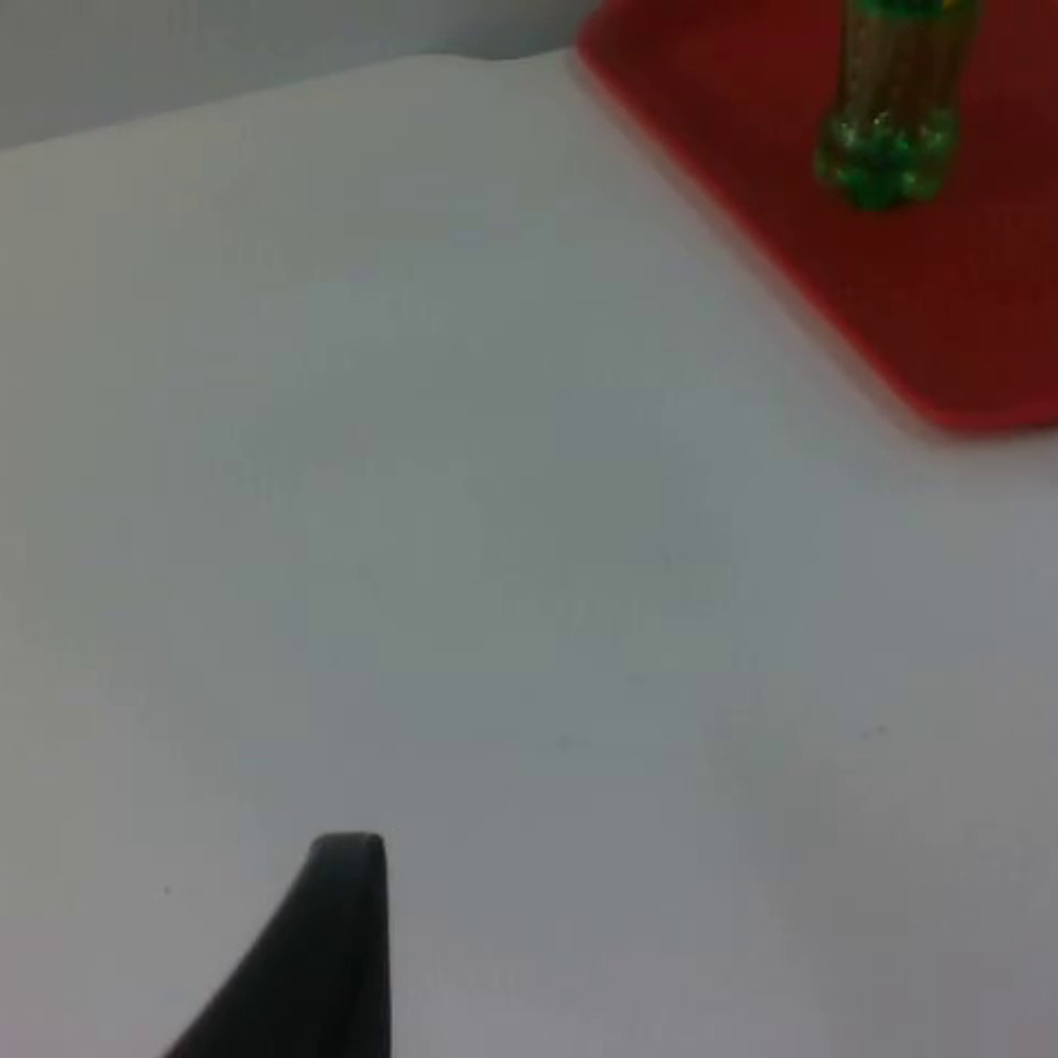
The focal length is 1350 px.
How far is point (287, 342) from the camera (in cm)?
60.8
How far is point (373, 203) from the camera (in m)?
0.670
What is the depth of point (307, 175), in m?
0.690
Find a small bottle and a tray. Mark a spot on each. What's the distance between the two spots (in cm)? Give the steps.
Small bottle: pixel (887, 100), depth ≈ 58.7 cm
Tray: pixel (1008, 289), depth ≈ 58.1 cm
Difference in the image plane ≈ 9.6 cm
Depth difference = 58.7 − 58.1 = 0.6 cm
Distance = √(difference in the image plane² + depth difference²) = √(9.6² + 0.6²) = 9.6 cm
